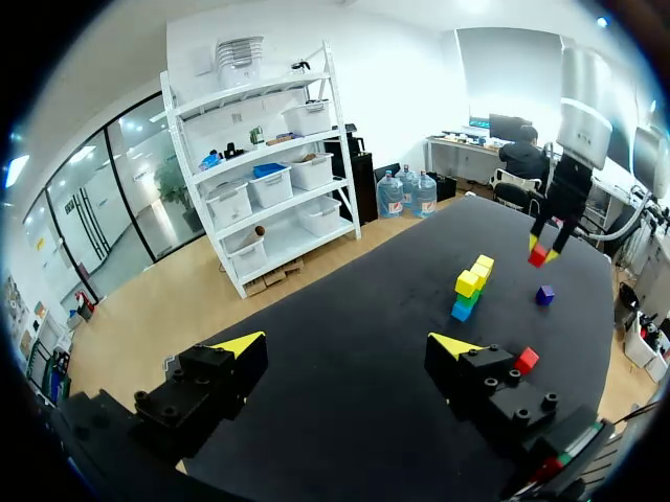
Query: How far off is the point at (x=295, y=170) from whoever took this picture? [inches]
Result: 58.9 in
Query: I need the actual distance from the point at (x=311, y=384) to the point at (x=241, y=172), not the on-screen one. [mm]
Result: 1668 mm
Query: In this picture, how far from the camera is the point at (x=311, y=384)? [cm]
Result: 30.5 cm
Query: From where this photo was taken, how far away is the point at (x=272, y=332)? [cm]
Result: 39.9 cm
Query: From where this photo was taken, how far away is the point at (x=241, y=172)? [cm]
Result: 151.2 cm
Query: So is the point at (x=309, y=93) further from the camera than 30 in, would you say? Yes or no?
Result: yes
